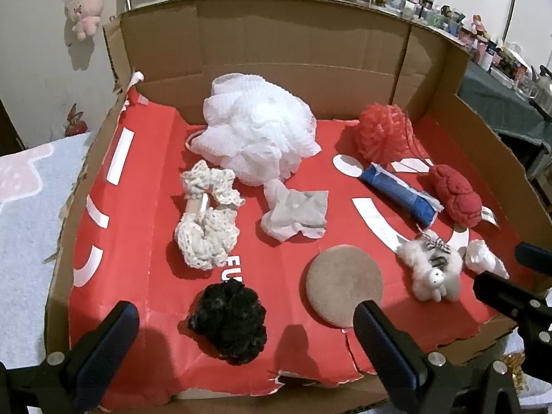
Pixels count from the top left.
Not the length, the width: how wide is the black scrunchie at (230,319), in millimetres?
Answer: 45 mm
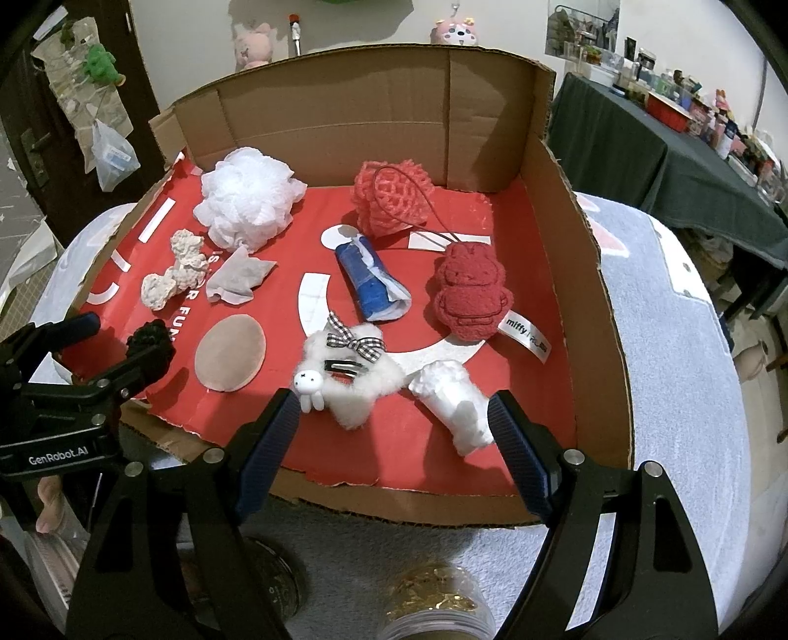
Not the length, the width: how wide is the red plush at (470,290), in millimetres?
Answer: 45 mm
